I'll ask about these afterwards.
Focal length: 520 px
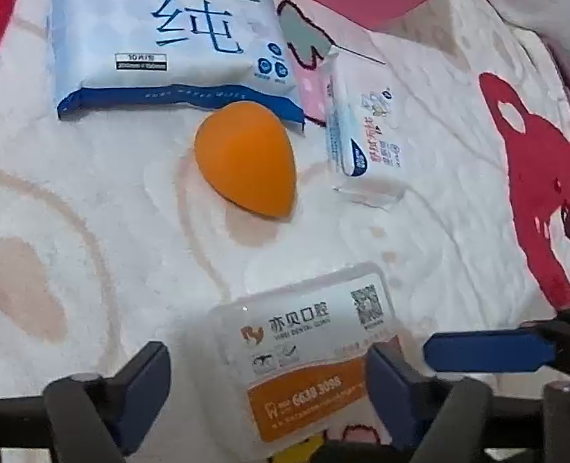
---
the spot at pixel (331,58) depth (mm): 279
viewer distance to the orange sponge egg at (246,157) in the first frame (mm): 211
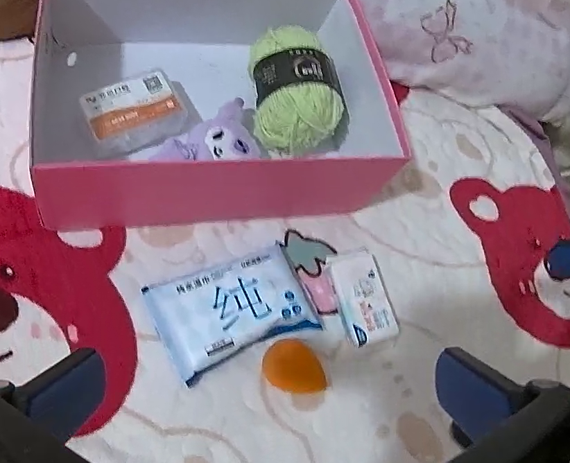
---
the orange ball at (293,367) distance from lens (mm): 381
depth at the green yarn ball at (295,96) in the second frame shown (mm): 437
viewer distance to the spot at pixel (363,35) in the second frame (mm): 450
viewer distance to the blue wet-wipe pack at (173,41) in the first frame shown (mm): 207
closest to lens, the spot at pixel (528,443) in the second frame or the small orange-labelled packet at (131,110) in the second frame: spot at pixel (528,443) in the second frame
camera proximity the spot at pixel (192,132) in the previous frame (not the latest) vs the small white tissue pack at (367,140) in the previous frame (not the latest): spot at pixel (192,132) in the previous frame (not the latest)
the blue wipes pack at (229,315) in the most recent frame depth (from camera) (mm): 390
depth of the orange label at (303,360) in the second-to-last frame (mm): 194
